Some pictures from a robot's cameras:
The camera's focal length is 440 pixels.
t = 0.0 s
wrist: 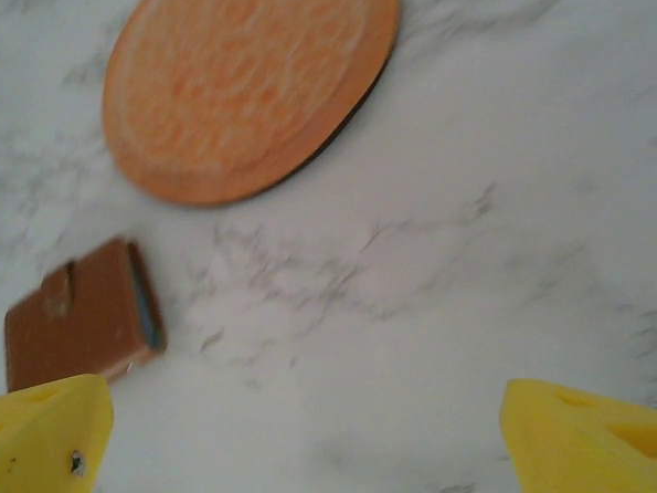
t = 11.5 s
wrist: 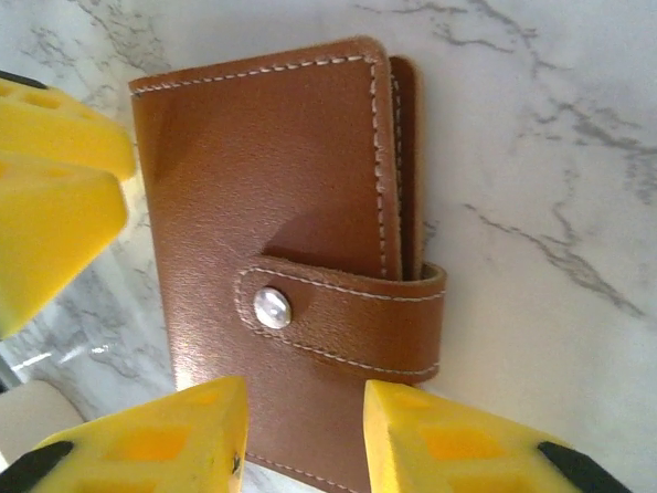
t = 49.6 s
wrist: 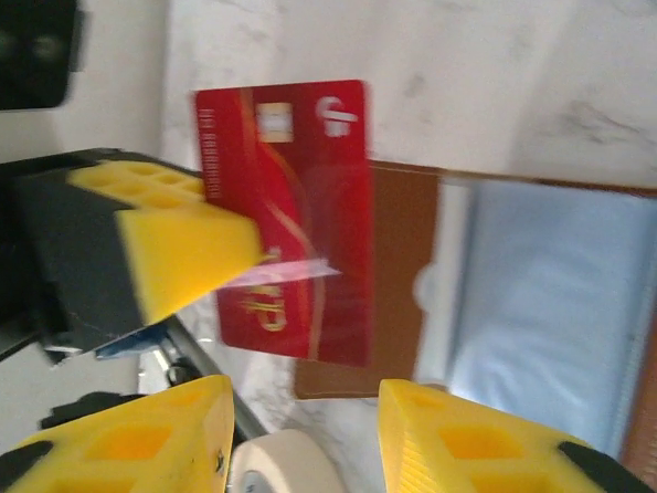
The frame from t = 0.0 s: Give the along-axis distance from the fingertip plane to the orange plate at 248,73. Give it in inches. approximately 8 inches
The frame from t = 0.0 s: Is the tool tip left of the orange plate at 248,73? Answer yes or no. no
